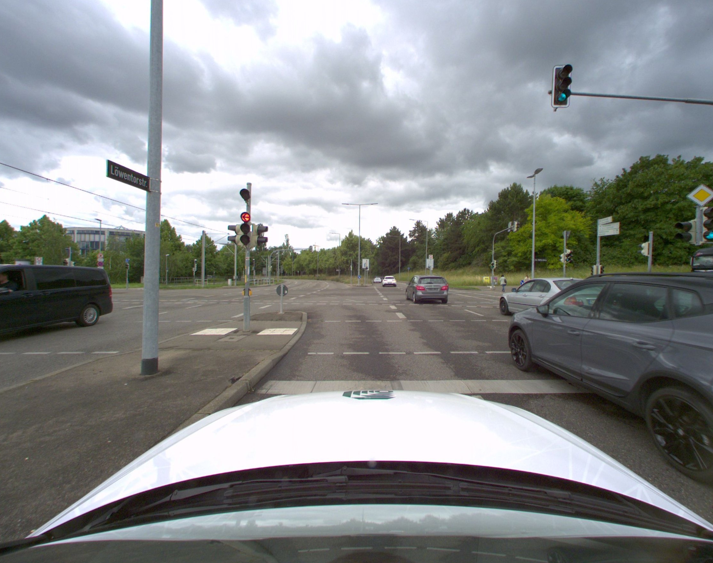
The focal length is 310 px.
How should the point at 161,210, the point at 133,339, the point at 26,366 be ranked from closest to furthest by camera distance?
the point at 161,210 < the point at 26,366 < the point at 133,339

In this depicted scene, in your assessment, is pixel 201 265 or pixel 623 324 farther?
pixel 201 265

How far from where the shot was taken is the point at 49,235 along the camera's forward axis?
150 feet

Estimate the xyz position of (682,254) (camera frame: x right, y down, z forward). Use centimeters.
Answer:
(4242, -348, 3907)

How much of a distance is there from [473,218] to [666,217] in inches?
1237

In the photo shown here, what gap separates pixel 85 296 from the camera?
31.9ft

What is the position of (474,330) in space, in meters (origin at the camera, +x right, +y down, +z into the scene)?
(3.21, 1.30, 8.34)

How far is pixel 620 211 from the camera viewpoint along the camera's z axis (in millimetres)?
45308

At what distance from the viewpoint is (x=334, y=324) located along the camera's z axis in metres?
9.51

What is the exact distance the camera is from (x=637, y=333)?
2.72 m

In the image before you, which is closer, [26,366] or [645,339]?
[645,339]

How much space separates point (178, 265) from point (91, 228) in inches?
1352

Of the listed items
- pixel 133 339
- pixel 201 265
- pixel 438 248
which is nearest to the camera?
pixel 133 339

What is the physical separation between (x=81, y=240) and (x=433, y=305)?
85793mm

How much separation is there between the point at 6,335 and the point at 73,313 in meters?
1.81

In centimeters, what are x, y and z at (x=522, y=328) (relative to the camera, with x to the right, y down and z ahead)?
(260, 73, 480)

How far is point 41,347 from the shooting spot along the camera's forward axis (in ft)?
22.9

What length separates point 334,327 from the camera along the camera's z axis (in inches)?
357

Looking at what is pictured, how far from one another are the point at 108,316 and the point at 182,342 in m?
5.63

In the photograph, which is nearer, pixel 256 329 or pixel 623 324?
pixel 623 324

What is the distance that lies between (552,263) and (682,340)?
4925 cm

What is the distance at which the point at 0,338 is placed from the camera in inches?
289

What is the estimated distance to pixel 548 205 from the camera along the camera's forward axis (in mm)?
46532
